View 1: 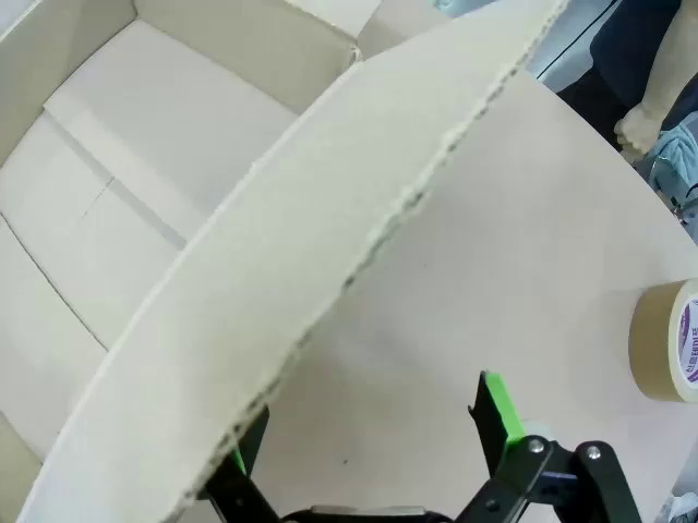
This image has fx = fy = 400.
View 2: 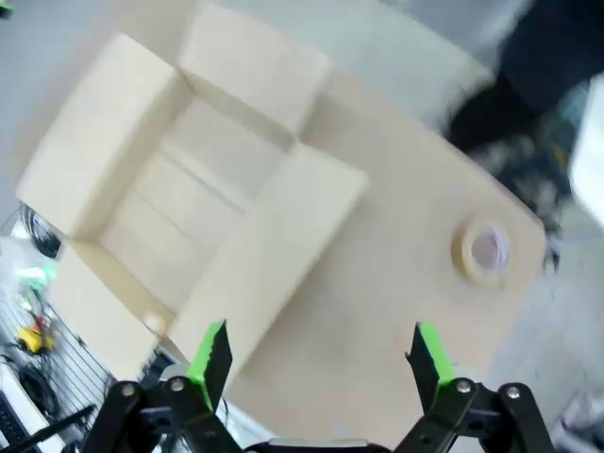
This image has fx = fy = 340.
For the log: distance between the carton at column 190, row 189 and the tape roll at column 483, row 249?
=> 51.9cm
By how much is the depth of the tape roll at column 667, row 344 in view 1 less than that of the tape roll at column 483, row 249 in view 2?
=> 27.3cm
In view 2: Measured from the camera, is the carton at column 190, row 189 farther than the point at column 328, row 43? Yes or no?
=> no
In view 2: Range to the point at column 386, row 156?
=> 57.2cm
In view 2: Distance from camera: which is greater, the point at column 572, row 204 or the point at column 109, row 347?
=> the point at column 572, row 204
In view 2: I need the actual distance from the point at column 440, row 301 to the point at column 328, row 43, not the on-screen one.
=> 147.3cm
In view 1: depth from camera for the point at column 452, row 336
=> 26.4cm
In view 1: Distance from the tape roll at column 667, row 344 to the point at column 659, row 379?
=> 3.5cm
